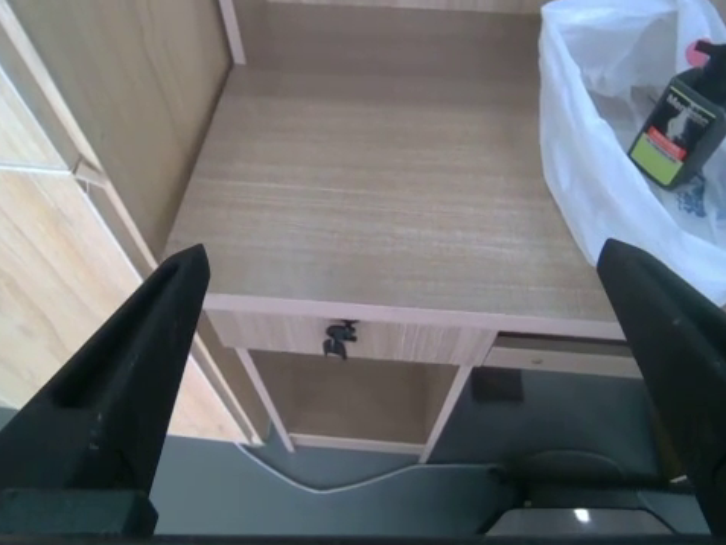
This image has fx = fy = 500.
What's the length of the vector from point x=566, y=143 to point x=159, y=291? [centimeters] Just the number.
40.6
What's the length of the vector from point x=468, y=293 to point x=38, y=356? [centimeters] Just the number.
58.7
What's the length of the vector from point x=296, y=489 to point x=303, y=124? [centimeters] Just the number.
73.5
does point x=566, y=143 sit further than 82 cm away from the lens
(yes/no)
No
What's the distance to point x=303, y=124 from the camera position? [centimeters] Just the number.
53.7
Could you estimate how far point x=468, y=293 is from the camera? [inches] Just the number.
16.7
